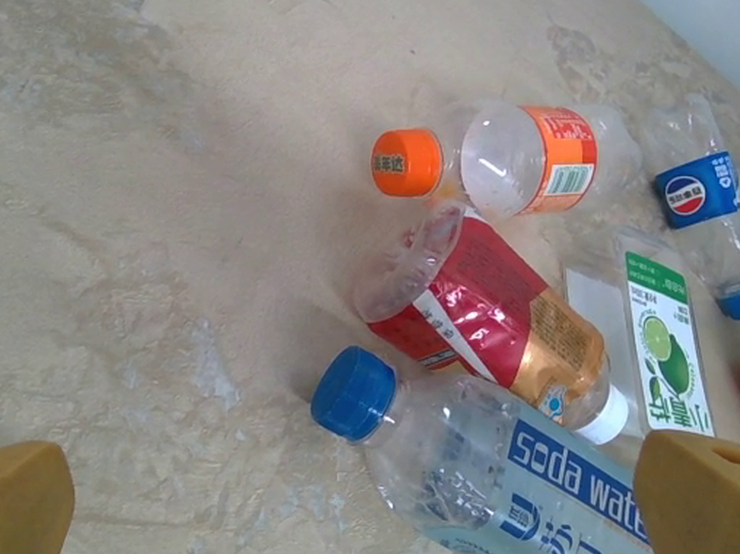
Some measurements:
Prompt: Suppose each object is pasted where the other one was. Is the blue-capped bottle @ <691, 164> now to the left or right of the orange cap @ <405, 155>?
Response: Left

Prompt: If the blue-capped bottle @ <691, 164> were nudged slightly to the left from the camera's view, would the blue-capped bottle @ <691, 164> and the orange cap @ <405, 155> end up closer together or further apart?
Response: Closer together

